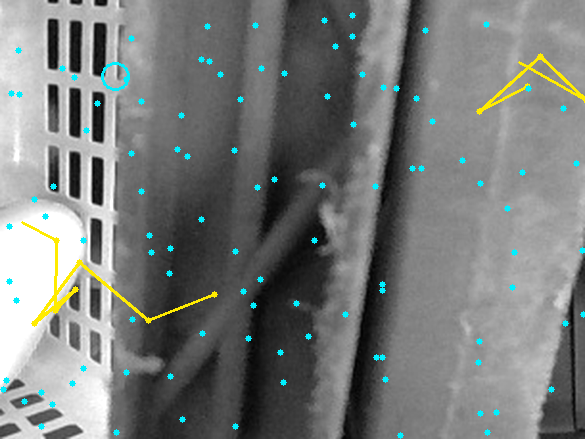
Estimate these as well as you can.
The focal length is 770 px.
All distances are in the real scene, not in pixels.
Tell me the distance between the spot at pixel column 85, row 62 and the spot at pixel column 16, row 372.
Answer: 129 mm
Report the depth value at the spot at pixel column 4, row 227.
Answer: 298 mm
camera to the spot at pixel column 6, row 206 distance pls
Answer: 317 mm
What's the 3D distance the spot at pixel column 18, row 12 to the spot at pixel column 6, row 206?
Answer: 79 mm
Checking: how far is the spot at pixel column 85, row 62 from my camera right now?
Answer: 305 mm
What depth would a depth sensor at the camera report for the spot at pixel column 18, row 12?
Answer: 310 mm
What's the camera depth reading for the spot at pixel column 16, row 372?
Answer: 303 mm
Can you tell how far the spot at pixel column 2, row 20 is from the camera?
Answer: 309 mm
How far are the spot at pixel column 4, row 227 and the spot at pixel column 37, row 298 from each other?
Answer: 31 mm
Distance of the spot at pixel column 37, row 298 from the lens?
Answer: 299 mm
